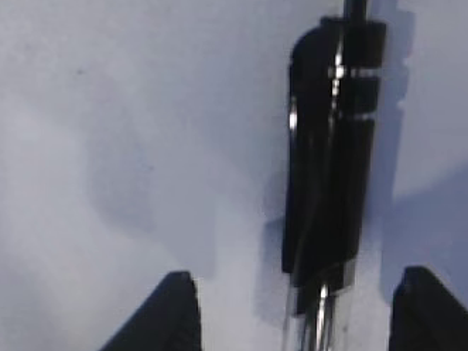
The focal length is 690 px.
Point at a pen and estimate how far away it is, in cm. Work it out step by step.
Position in the image: (337, 58)
Edges: (285, 233), (358, 242)
Size in pixels = √((358 − 285)² + (242 − 233)²) = 74 px
True size ≈ 1.3 cm
Depth = focal length × true size ÷ size in pixels = 690 × 1.3 ÷ 74 = 12.1 cm
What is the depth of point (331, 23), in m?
0.113
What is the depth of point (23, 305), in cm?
14.9
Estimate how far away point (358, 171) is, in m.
0.119
